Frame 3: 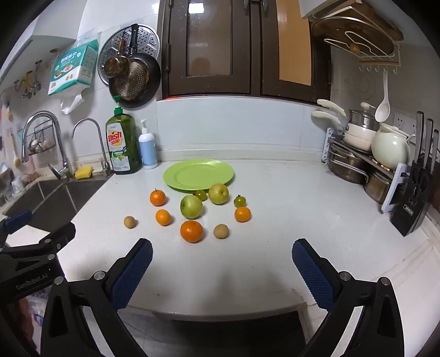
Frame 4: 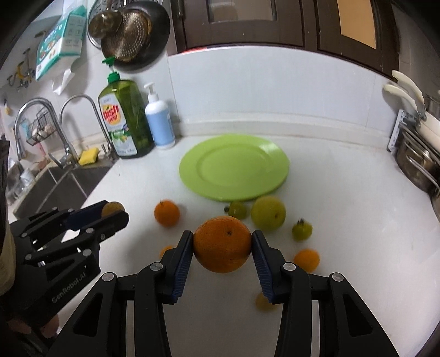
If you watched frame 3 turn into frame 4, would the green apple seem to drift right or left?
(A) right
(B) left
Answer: A
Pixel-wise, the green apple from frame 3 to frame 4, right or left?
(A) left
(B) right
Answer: B
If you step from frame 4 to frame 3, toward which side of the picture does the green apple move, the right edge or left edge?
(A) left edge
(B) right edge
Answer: A
